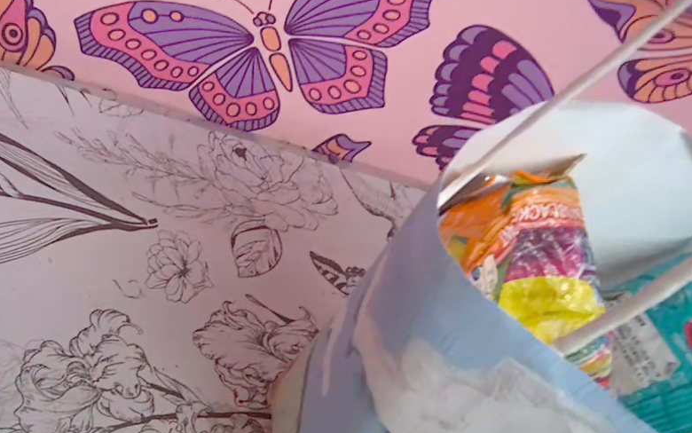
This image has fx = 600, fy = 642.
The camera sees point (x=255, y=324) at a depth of 18 in.
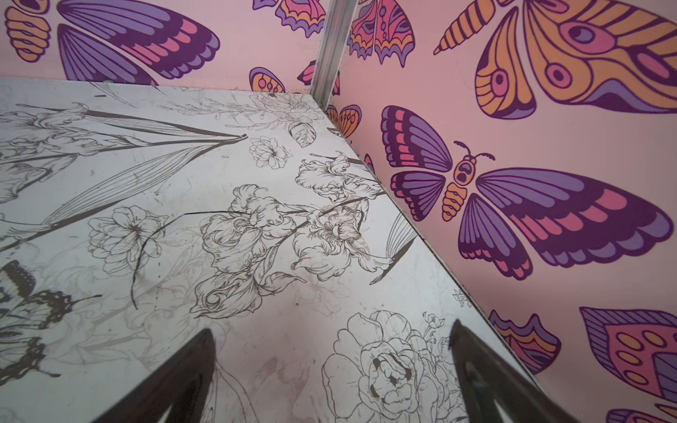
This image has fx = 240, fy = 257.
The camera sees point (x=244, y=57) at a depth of 16 in.
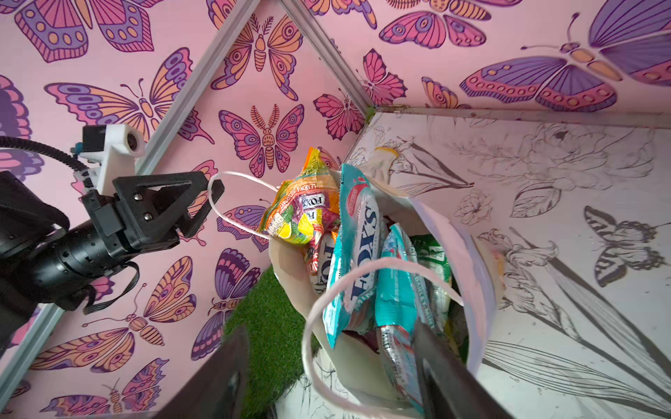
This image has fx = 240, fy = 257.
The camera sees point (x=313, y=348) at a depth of 19 in.
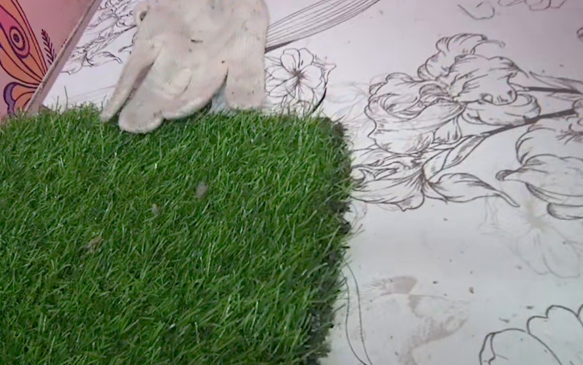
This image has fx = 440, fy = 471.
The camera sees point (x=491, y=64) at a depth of 12 in.
